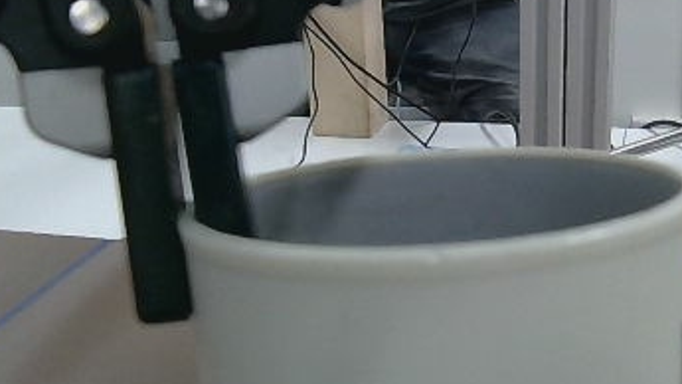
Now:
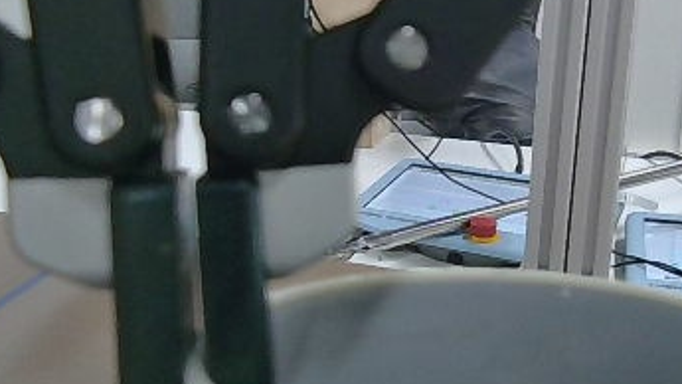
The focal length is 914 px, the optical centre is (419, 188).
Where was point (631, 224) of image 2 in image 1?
hidden
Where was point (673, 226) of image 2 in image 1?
hidden
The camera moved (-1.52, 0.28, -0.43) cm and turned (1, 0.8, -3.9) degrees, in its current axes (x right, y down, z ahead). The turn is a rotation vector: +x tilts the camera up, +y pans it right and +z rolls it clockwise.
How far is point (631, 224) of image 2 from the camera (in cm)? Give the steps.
Match in image 1: hidden, so can't triangulate
Estimated depth: about 103.0 cm
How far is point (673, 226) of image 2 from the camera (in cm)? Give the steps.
Match in image 1: hidden, so can't triangulate
Estimated depth: about 103.2 cm
